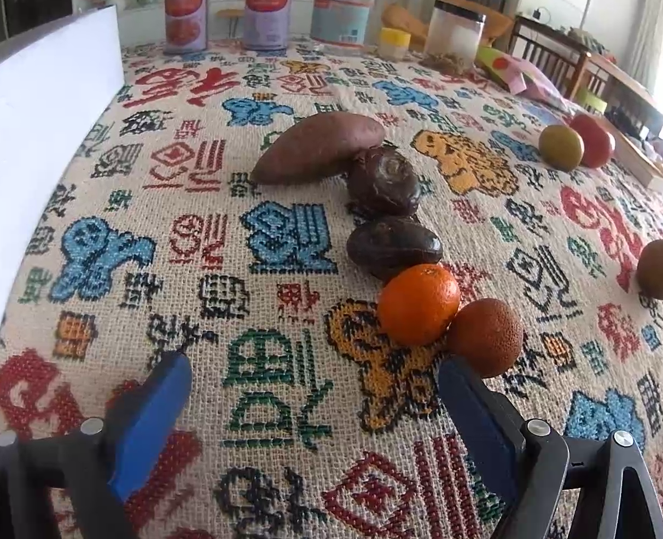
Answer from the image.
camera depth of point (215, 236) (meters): 0.160
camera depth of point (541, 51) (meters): 1.537
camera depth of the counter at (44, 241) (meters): 0.139
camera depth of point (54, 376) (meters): 0.098
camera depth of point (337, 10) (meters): 0.358
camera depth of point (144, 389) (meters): 0.081
